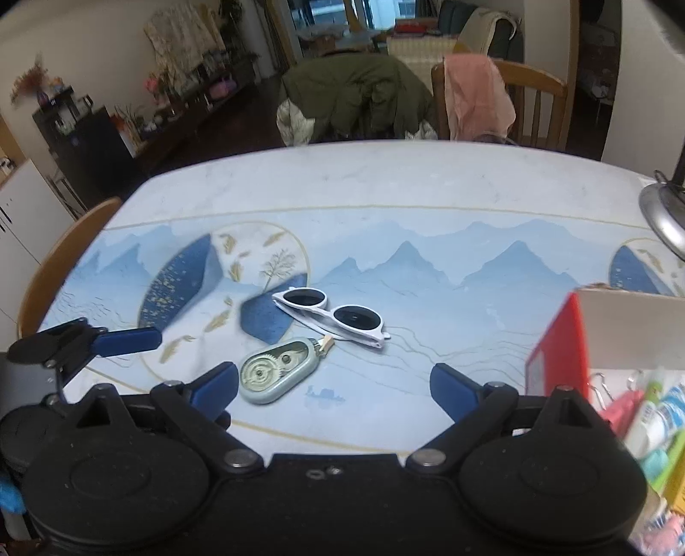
Operator: Can you see the pink cloth? Reply YES or NO.
Robot: YES
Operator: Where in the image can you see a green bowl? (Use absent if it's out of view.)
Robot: absent
Operator: Do you see a red-and-white cardboard box anywhere? Reply YES or NO.
Robot: YES
Operator: The spot at x=260, y=444 is less than 20 cm from camera, true? Reply YES or NO.
Robot: NO
Operator: Please tell me the depth of the spot at x=140, y=259 as seen from the camera.
Robot: 46.1 cm
